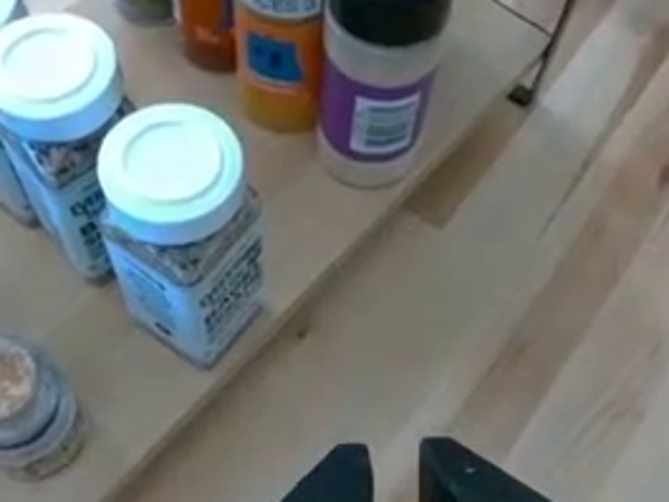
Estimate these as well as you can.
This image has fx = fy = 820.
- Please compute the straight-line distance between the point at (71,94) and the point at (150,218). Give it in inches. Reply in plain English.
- The vector from the point at (71,94) to the point at (150,218) has a length of 2.2in.
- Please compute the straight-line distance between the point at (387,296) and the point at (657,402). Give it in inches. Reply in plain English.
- The vector from the point at (387,296) to the point at (657,402) has a length of 5.4in.
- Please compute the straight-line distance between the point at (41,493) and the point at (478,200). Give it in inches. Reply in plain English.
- The vector from the point at (41,493) to the point at (478,200) has a length of 10.2in.
